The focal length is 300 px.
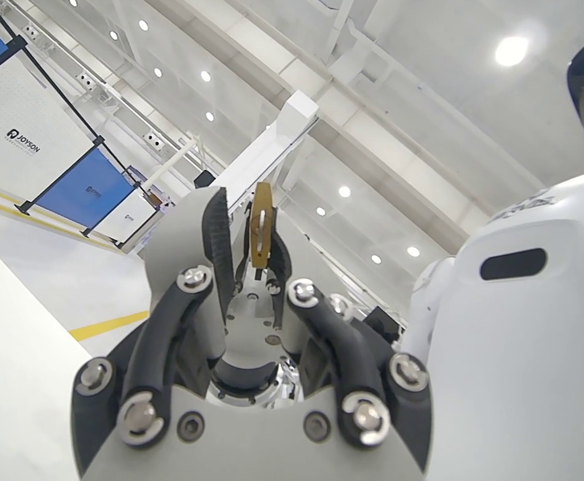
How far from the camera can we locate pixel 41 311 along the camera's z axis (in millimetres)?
569

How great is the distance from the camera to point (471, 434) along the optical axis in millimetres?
218

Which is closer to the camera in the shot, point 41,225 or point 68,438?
point 68,438

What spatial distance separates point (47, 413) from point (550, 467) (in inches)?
21.34

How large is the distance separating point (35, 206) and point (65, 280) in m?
1.531

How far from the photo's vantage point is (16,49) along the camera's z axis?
1.686 metres

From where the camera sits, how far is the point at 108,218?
4.223 metres

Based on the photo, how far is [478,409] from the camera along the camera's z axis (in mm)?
226

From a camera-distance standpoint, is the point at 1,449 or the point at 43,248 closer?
the point at 1,449

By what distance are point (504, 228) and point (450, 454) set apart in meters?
0.193

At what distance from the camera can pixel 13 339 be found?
17.26 inches

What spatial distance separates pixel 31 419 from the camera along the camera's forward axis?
0.351 meters

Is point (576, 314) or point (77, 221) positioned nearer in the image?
point (576, 314)

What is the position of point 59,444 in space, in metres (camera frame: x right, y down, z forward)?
(-0.302, 0.270, 0.359)

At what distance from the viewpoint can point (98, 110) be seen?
6156 millimetres

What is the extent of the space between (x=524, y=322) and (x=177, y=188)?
7.120 metres

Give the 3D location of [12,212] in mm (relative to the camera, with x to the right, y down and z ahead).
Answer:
(-2623, -245, 2459)
